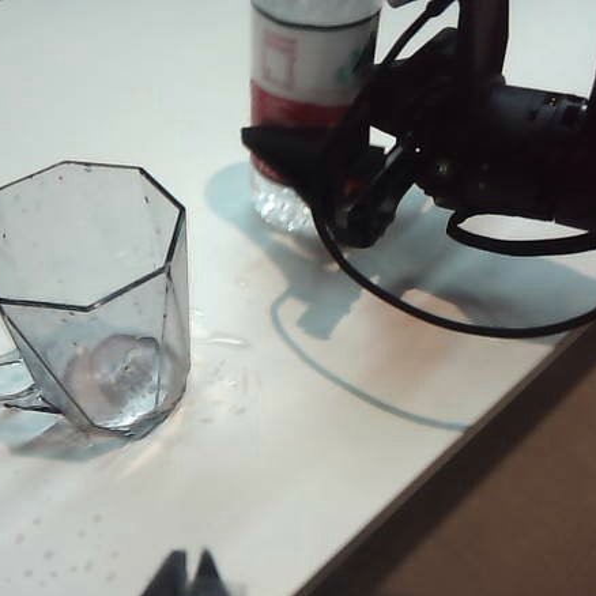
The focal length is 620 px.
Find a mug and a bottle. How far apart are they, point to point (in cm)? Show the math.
Mug: pixel (74, 248), depth ≈ 27.5 cm
Bottle: pixel (313, 46), depth ≈ 27.7 cm
Offset in the image plane ≈ 14.0 cm
Depth offset = 27.7 − 27.5 = 0.2 cm
Straight-line distance = √(offset in the image plane² + depth offset²) = √(14.0² + 0.2²) = 14.0 cm
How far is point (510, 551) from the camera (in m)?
1.016
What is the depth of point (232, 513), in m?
0.267
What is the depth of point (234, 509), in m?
0.268
